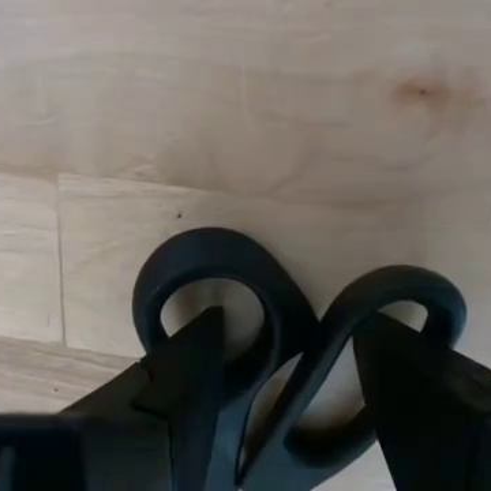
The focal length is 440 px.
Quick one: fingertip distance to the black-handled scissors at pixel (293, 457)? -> 33 millimeters.
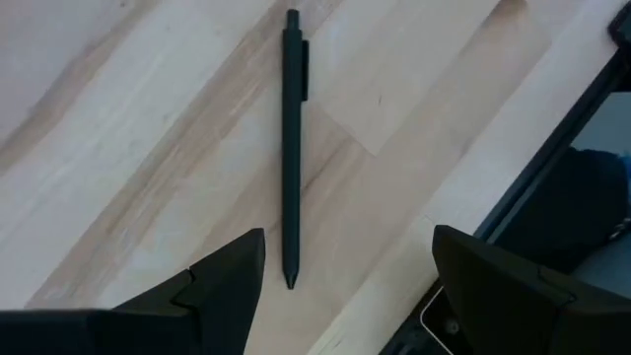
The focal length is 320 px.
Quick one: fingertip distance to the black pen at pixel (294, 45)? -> 92 millimeters.
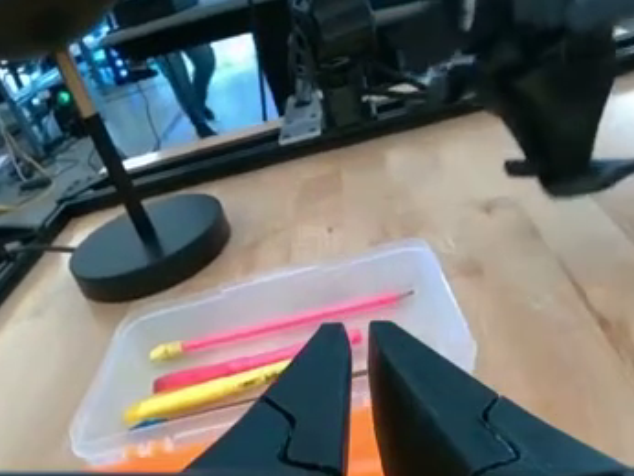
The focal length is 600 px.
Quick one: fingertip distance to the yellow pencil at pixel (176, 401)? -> 271 millimeters.
